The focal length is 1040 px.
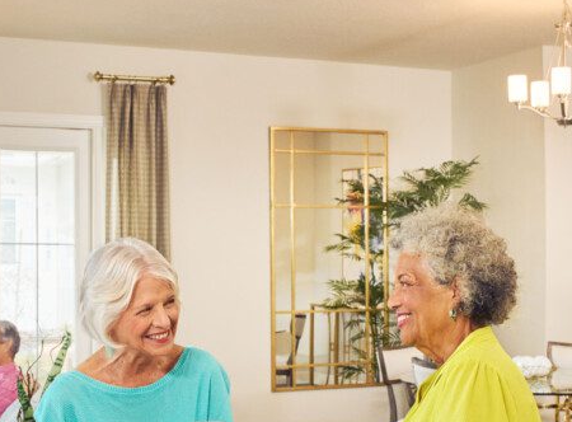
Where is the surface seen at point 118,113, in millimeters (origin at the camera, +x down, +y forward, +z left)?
(-660, 7090, 1141)

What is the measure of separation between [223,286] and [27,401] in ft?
13.0

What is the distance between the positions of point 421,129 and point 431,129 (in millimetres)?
94

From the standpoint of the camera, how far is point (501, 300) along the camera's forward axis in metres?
2.19

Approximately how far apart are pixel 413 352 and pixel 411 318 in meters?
4.17

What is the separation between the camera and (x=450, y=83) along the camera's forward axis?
823 cm

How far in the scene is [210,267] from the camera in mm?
7401

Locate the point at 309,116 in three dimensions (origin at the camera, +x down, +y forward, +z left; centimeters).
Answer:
(-70, 776, -17)

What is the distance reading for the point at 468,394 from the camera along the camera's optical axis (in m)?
1.86

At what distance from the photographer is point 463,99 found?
26.5 feet

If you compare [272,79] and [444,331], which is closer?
[444,331]

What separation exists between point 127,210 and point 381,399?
96.5 inches

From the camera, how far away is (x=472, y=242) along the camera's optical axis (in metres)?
2.17

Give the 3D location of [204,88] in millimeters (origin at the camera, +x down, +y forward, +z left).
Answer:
(-871, 7455, 587)

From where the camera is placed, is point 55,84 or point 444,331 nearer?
point 444,331

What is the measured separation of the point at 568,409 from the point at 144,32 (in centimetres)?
352

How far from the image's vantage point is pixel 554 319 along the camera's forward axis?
7189 mm

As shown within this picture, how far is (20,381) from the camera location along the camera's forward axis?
3.40 meters

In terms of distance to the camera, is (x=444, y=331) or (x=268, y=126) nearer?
(x=444, y=331)

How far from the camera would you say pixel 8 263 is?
6878 mm

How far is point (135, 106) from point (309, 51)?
4.25 ft
